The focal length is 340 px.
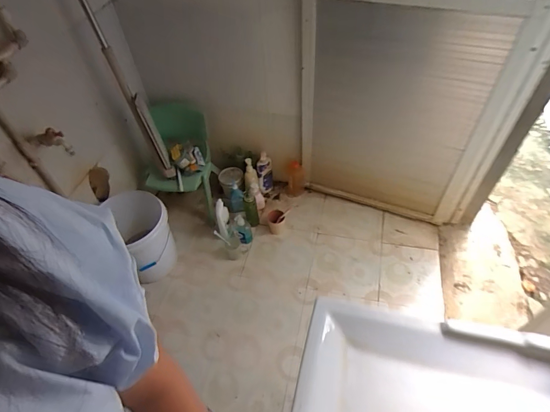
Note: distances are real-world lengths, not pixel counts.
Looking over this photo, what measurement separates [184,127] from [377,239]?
108.9 cm

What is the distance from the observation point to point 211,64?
1509 millimetres

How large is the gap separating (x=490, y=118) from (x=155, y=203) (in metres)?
1.269

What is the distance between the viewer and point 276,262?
5.036ft

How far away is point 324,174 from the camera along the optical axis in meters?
1.692

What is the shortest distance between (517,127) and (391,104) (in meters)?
0.429

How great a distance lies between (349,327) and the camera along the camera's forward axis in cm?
54.7

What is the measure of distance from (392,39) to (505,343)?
3.220ft

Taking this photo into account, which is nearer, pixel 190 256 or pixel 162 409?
pixel 162 409

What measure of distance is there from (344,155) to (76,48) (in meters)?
1.162

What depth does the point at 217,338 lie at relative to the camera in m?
1.331

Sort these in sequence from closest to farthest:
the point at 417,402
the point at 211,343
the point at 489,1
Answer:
the point at 417,402 → the point at 489,1 → the point at 211,343

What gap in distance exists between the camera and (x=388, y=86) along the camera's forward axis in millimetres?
1279

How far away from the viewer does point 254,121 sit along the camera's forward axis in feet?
5.160

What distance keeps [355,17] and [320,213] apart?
88.0 cm

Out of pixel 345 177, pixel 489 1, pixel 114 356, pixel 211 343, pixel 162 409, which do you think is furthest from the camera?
pixel 345 177

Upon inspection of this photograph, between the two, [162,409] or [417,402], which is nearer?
[162,409]

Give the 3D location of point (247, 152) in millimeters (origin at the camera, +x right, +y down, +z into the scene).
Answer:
(-135, -264, 1684)

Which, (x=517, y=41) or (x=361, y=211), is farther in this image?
(x=361, y=211)

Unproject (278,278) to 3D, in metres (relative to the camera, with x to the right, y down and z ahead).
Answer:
(0.016, 0.318, 1.479)

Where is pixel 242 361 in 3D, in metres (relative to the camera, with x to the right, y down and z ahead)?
(-0.122, 0.585, 1.274)

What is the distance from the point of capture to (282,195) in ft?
5.754

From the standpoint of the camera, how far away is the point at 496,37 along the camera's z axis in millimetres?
969
